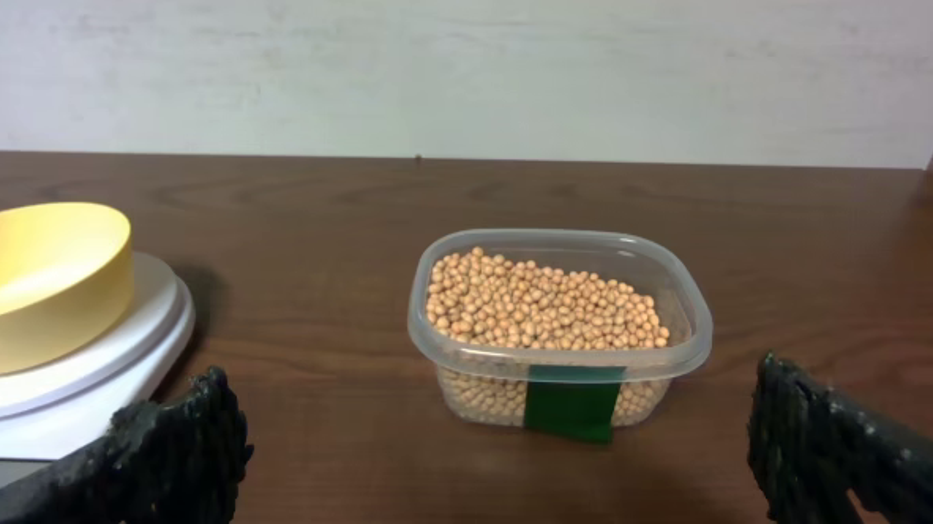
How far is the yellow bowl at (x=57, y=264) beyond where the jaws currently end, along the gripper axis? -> 21.7 centimeters
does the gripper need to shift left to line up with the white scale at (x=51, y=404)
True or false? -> true
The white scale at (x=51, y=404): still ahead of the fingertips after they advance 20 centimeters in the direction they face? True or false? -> false
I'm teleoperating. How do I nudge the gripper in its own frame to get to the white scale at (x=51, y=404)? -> 22.7 centimeters left; 12.0 centimeters down; 13.2 centimeters forward
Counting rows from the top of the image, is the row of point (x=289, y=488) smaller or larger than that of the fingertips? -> larger
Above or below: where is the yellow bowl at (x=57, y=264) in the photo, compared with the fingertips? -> above
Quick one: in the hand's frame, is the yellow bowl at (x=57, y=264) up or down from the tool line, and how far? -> 8.1 centimeters down
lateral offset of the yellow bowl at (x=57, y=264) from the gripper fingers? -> 27.6 centimeters left
